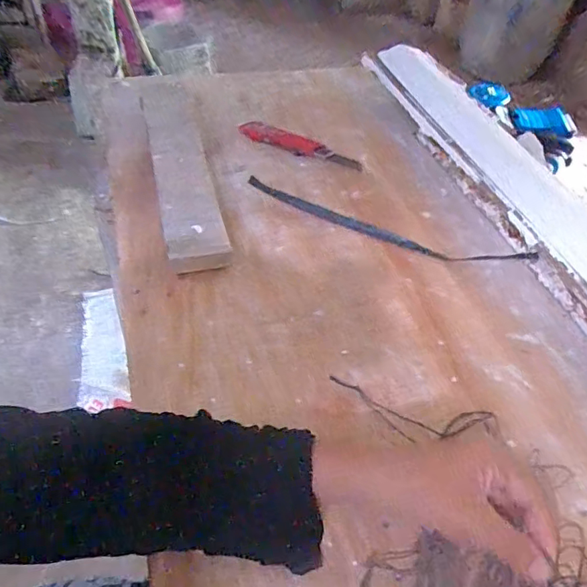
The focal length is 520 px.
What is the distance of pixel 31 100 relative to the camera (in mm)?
2093

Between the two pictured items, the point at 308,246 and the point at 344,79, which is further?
the point at 344,79

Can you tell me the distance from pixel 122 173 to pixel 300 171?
0.232m

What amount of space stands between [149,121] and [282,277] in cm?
33.3

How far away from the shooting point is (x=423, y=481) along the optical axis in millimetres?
320

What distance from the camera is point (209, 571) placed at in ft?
1.167

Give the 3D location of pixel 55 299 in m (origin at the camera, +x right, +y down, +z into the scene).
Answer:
(-0.689, 0.017, 1.506)

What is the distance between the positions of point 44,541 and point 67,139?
1916mm

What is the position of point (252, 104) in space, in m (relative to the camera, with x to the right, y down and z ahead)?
(-0.066, -0.302, 0.829)

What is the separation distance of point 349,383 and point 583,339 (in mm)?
259

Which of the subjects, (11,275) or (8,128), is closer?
(11,275)

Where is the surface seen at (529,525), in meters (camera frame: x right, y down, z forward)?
(0.135, 0.133, 0.298)

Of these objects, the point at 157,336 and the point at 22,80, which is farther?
the point at 22,80

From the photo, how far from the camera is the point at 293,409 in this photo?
0.461m

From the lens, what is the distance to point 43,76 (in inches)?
80.38

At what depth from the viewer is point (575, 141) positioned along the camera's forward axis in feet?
7.730

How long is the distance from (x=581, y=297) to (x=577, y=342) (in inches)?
1.91

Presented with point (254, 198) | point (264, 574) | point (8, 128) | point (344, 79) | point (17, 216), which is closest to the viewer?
point (264, 574)

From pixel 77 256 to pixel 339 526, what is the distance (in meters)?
1.446

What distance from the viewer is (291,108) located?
81.3 cm

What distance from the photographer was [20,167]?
198.0 centimetres

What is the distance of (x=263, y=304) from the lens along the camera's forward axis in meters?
0.528

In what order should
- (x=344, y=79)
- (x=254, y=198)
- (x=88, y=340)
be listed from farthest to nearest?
1. (x=88, y=340)
2. (x=344, y=79)
3. (x=254, y=198)
